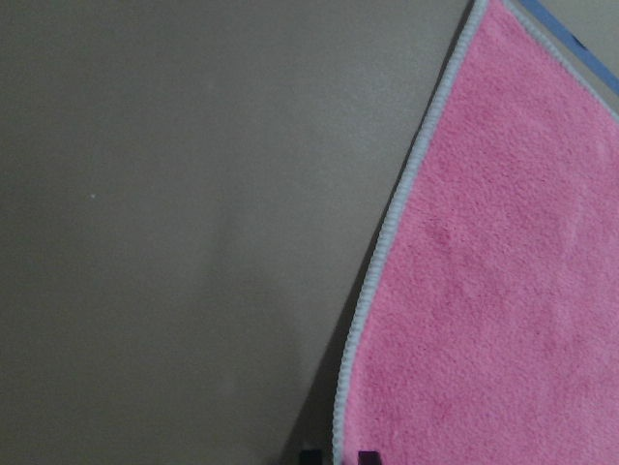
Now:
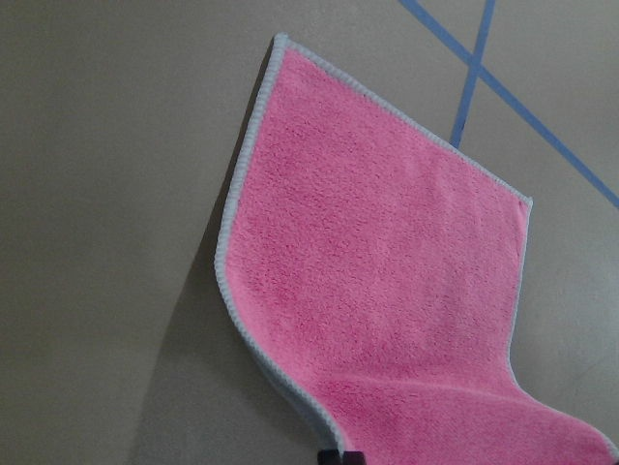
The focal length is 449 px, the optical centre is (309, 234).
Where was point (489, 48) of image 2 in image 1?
out of view
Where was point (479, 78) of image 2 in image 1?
out of view
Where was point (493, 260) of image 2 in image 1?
out of view
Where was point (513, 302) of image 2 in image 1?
out of view
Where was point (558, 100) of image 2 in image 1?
out of view
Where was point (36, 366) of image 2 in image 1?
out of view
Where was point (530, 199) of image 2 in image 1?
out of view
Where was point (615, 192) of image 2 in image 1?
out of view
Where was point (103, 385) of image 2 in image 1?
out of view
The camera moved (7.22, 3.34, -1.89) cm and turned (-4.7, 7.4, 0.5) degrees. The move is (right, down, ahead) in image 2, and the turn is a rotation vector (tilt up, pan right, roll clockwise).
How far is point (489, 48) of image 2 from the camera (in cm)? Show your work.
Match in image 1: out of view, so can't triangulate
Depth ≈ 33.7 cm
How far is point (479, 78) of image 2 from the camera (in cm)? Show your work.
Match in image 1: out of view, so can't triangulate
Depth ≈ 32.9 cm
